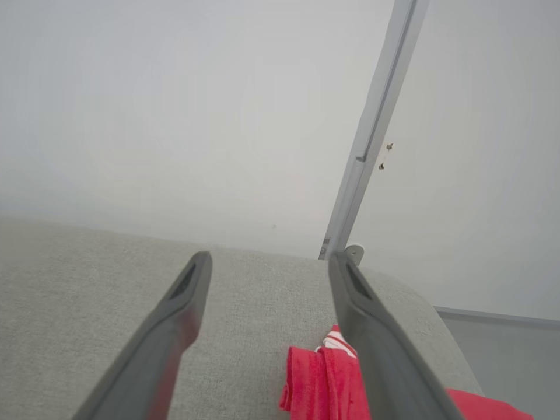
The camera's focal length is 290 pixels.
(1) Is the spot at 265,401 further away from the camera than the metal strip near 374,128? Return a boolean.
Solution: False
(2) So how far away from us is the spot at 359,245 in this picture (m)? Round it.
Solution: 0.64
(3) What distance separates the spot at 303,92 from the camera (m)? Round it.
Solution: 0.44
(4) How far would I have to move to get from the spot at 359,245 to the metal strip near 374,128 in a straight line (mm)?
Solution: 259
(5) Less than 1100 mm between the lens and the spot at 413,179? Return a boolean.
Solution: True
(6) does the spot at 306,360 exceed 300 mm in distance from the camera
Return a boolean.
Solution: False
